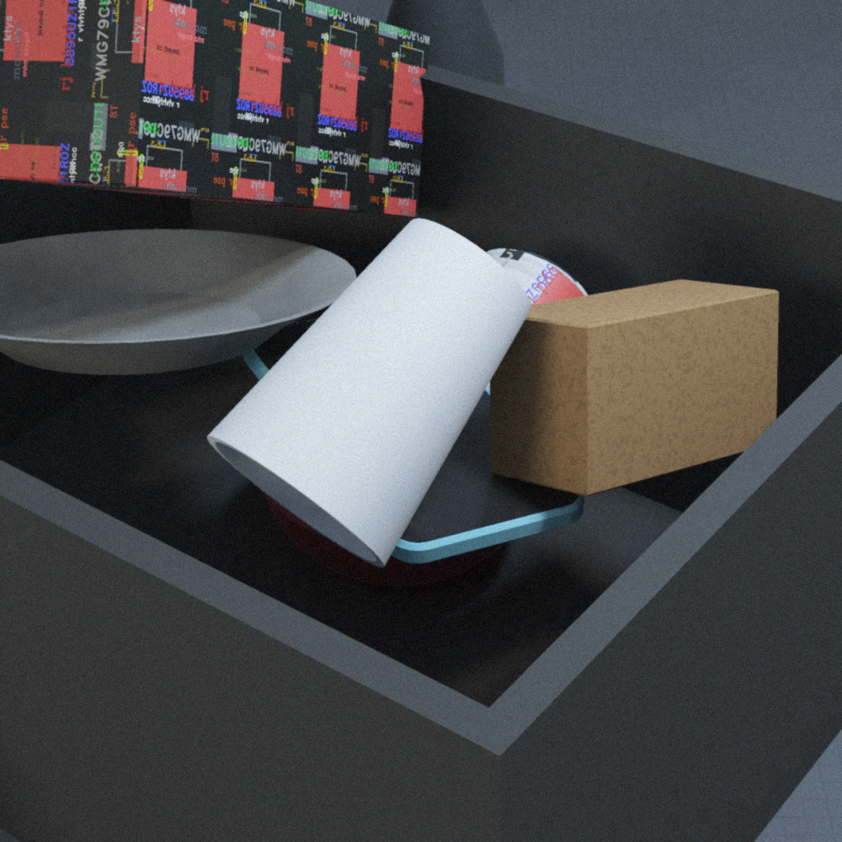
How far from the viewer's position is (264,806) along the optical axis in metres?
0.51

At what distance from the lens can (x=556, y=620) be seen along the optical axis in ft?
2.35

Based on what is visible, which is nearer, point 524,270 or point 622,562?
point 524,270

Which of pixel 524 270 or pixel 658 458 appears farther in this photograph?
pixel 524 270

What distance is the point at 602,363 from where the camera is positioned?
572 mm

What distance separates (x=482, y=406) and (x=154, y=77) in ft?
0.53

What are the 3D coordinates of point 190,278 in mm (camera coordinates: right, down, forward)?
(-93, -57, 725)

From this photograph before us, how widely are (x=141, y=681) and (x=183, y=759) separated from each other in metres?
0.03

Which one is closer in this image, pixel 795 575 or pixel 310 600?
pixel 795 575

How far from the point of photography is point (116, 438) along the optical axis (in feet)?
2.71

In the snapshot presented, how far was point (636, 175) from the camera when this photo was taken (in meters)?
0.69

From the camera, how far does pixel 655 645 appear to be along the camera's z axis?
48.7 cm

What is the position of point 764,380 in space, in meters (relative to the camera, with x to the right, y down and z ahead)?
(0.120, -0.014, 0.631)

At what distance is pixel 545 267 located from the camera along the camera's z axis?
690 millimetres

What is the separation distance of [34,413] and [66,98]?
26.8cm

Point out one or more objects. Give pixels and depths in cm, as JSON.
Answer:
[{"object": "plate", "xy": [156, 297], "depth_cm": 71.2}]

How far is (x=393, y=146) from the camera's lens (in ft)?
2.38

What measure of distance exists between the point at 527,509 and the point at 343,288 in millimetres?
120
